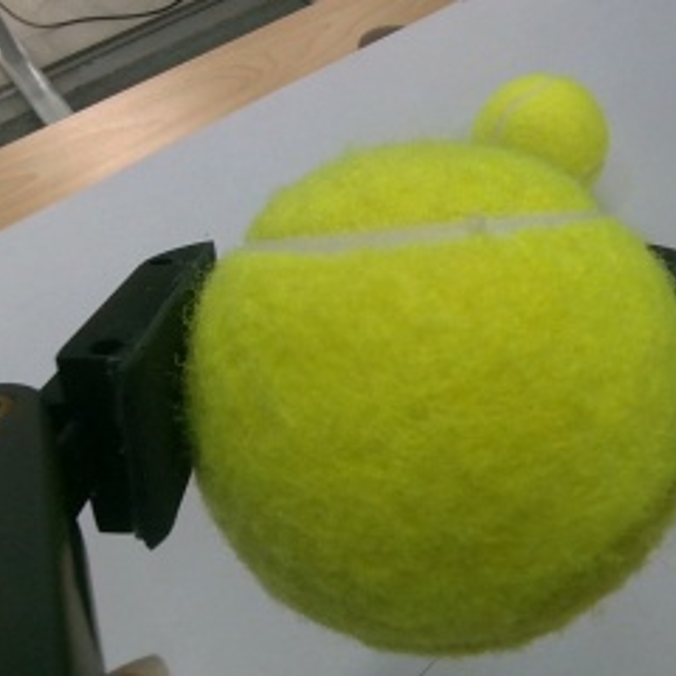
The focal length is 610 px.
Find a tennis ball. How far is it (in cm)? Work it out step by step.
Pixel: (542, 119)
Edge pixels: (492, 96), (606, 143)
Size in the image = √((606 - 492)² + (143 - 96)²) = 123 px
True size ≈ 5.7 cm
Distance from the camera = focal length × true size / size in the image = 610 × 5.7 / 123 = 28.3 cm
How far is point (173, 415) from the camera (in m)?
0.086
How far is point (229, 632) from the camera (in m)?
0.208
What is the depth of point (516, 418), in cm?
6.7
